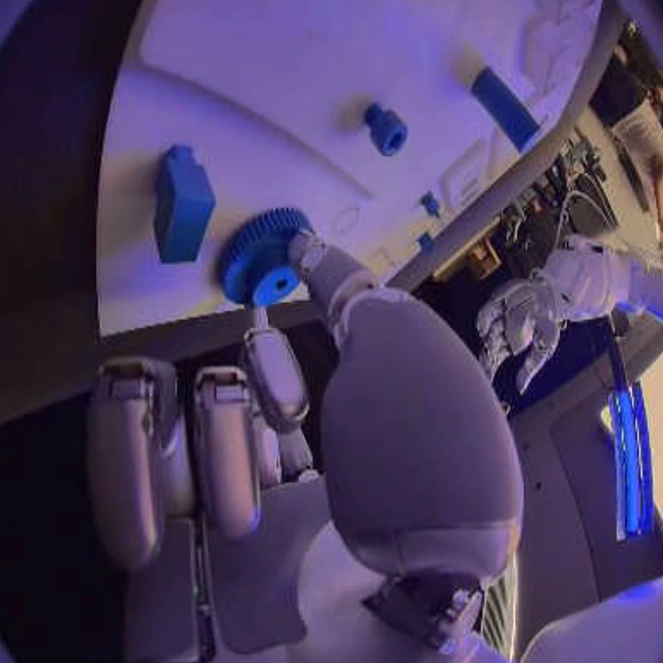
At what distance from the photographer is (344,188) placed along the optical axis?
4.89 inches

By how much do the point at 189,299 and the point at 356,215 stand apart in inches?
4.75

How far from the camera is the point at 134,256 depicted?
0.241 feet

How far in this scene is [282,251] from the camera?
0.400 ft

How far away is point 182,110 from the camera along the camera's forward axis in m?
0.049

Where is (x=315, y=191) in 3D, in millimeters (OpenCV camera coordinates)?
(-8, -59, 114)

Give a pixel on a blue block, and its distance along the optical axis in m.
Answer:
[184,203], 0.050 m

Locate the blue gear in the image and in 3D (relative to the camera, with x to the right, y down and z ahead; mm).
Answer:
(265,256), at (-35, -32, 118)

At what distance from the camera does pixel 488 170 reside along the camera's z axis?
21.5cm

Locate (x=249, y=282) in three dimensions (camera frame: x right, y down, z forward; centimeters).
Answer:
(-4.6, -2.3, 12.5)

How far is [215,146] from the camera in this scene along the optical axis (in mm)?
64

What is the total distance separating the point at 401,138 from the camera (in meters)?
0.076

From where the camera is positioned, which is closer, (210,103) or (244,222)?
(210,103)

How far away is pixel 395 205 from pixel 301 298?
0.111 metres

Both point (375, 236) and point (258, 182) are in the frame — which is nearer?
point (258, 182)

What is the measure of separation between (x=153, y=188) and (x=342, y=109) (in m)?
0.072

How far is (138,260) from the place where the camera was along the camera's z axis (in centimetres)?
7.6

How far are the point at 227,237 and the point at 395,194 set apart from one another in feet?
0.415
